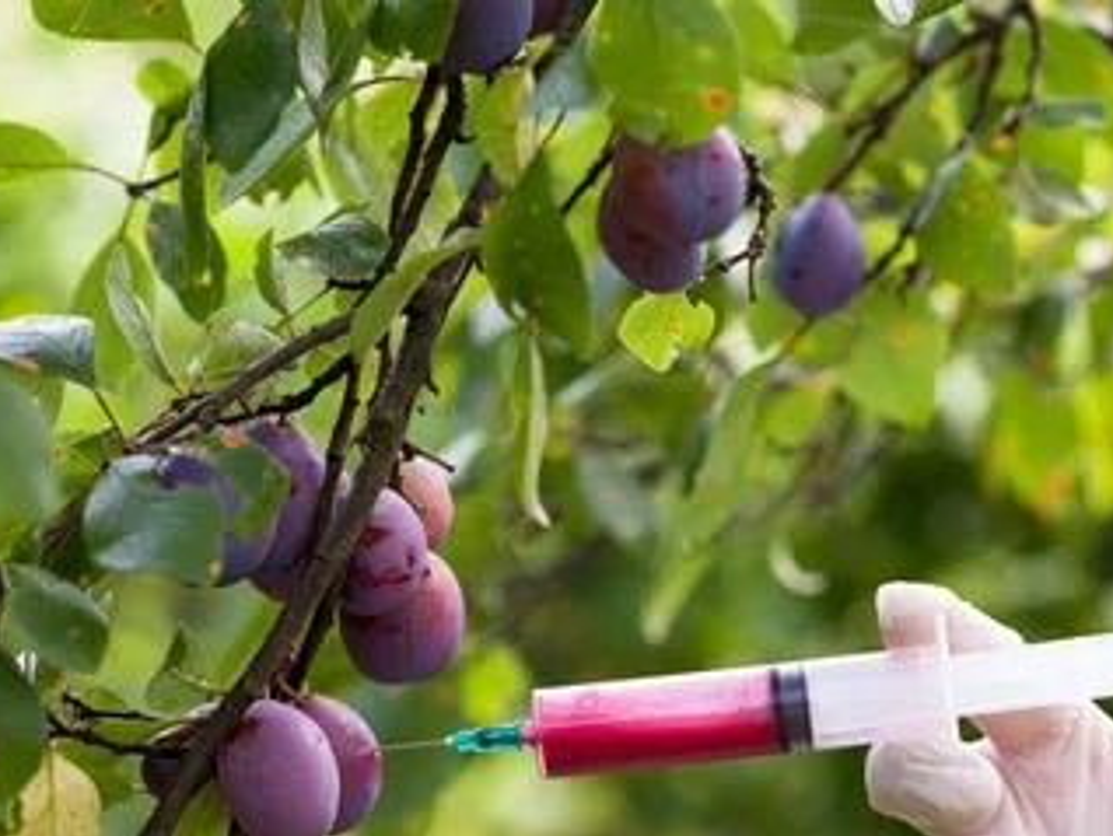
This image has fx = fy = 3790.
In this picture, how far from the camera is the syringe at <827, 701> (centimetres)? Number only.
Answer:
77.2
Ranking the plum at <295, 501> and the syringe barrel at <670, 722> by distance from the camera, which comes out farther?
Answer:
syringe barrel
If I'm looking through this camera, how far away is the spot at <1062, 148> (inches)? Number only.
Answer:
36.1
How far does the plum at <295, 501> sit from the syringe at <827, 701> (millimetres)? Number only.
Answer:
156
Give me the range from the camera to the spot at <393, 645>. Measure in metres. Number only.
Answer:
0.685
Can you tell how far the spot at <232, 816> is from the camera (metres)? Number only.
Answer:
0.663
